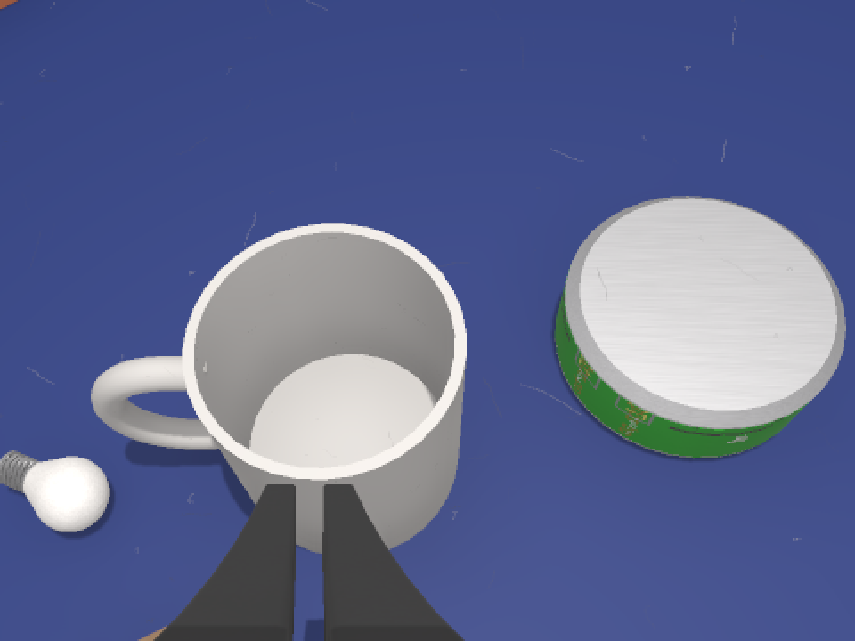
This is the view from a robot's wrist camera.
| the can lateral side relative to the gripper | Right. |
| the bulb offset from gripper (L/R) | 8.2 cm to the left. |
| forward end effector travel left to the bulb | 12.5 cm. |
| up/down move to align with the can (tool frame) | 0.7 cm up. |
| fingertips → the mug | 16.2 cm. |
| fingertip aim correction toward the spot at (667,31) | 15.6 cm to the right, 11.0 cm up. |
